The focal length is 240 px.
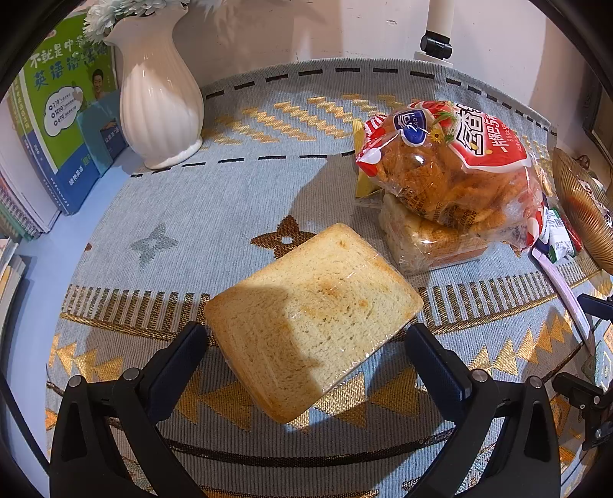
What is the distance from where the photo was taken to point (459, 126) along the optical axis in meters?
0.08

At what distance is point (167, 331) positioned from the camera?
110mm

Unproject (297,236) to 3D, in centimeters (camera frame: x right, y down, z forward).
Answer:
(-0.4, -1.2, 15.0)

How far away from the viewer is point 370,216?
0.16 metres

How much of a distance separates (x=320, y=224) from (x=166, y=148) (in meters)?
0.17

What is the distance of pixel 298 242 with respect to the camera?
14.7 centimetres

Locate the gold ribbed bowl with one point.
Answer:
(586, 215)

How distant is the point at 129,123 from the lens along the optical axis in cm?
14.8

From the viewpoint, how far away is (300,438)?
0.08m

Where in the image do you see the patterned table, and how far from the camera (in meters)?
[215, 215], 0.163 meters

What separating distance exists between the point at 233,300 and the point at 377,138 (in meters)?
0.10

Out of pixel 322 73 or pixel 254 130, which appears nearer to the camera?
pixel 322 73

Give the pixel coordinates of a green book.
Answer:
(65, 107)

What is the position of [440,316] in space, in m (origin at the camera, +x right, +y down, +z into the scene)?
(0.078, 0.035, 0.116)

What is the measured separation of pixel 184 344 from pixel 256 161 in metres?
0.18

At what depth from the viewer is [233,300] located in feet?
0.28

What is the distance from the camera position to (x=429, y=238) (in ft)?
0.35

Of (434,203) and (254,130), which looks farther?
(254,130)

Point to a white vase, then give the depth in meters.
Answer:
(161, 100), 0.146 meters

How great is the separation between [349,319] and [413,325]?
39mm

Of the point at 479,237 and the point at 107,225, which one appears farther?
the point at 107,225
